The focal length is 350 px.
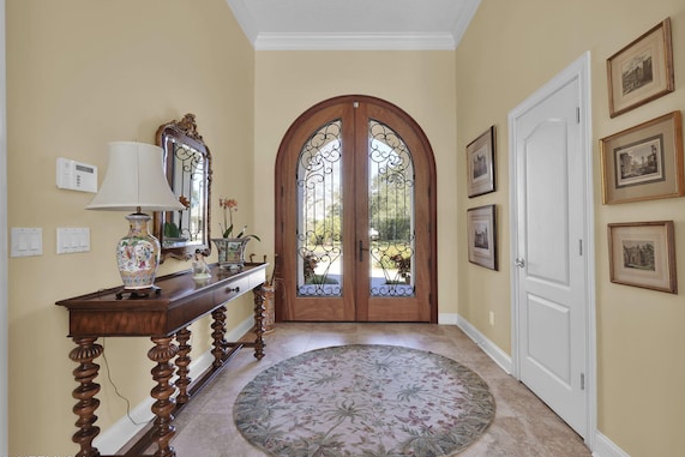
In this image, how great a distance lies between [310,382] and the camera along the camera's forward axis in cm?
275

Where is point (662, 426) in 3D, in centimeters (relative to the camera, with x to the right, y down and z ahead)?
(138, 85, 145)

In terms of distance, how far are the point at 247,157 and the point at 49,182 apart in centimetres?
271

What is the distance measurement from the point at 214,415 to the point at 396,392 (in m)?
1.26

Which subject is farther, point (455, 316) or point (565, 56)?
point (455, 316)

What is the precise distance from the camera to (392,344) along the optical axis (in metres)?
3.58

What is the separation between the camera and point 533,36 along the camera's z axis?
2479 millimetres

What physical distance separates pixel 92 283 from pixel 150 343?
25.2 inches

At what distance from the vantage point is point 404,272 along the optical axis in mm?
4366

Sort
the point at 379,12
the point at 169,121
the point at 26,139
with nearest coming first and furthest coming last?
the point at 26,139 < the point at 169,121 < the point at 379,12

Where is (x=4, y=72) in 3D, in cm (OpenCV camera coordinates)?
(-121, -56, 129)

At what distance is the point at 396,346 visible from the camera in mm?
3544

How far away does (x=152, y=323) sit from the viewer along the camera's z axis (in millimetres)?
1622

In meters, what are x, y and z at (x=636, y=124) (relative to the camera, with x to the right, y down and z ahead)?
(1.37, -0.49, 1.58)

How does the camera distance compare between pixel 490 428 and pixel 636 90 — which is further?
pixel 490 428

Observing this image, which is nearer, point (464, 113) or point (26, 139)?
point (26, 139)

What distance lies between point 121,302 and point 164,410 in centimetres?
55

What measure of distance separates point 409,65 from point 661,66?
10.8 ft

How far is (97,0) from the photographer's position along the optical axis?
6.10ft

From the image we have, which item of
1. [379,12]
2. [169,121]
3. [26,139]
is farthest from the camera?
[379,12]

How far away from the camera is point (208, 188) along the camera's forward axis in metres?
3.12

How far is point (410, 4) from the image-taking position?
3.74 metres

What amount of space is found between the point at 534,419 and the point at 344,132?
3513 mm
